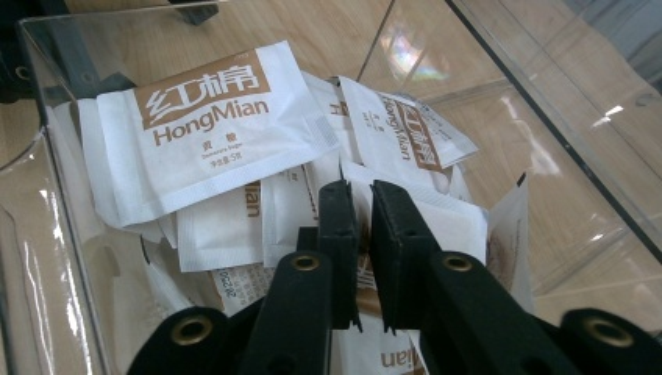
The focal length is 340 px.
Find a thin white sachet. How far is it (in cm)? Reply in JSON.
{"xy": [394, 138], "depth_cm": 14.6}
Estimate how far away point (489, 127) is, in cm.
26.3
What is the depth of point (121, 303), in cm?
10.0
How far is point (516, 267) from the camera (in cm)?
13.3
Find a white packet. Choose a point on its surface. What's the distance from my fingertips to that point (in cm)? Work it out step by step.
Where the fingertips would meet: pixel (357, 207), depth ~ 11.2 cm
White packet: pixel (222, 125), depth ~ 10.7 cm
Ahead = object depth - fingertip depth = 10.7 - 11.2 = -0.5 cm
Right of the fingertips ~ -4.3 cm
Down from the fingertips ~ -2.6 cm
Total distance = sqrt(ahead**2 + right**2 + down**2) = sqrt((-0.5)**2 + (-4.3)**2 + (-2.6)**2) = 5.0 cm
